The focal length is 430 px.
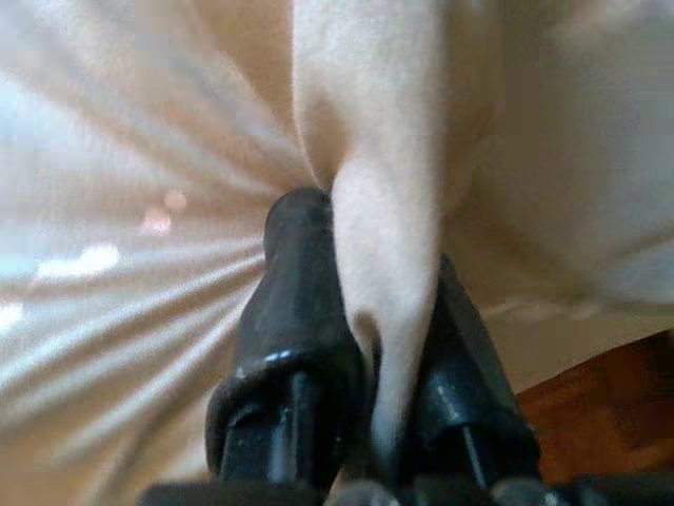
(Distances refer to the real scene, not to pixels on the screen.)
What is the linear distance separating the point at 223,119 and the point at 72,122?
1.35 inches

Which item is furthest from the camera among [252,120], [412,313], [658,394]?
[658,394]

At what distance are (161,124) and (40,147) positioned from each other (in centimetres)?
2.9

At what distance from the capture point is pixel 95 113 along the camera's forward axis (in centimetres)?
9.0

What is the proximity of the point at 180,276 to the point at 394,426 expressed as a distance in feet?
0.204

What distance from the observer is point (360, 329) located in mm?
55

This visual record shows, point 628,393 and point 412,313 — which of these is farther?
point 628,393

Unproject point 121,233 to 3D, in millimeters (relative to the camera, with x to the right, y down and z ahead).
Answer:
(-49, -3, 96)

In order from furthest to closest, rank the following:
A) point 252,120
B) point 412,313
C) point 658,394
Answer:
point 658,394 → point 252,120 → point 412,313

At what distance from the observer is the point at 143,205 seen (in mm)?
96

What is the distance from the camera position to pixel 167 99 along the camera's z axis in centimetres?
8.8

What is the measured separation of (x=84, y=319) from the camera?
96 mm

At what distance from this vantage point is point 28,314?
0.096 m

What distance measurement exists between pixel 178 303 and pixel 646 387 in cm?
109.0

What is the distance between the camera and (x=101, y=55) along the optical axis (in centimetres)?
8.6

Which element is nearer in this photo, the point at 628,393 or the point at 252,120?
the point at 252,120

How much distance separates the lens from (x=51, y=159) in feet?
0.305

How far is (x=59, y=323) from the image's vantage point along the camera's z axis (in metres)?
0.096

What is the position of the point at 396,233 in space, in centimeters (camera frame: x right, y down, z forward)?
(0.8, -0.2, 5.8)

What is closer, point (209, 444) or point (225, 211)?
point (209, 444)

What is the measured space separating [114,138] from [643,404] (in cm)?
111.5

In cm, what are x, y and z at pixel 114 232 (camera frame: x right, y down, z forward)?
(-5.1, -0.4, 9.6)

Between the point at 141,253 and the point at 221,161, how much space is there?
29 mm
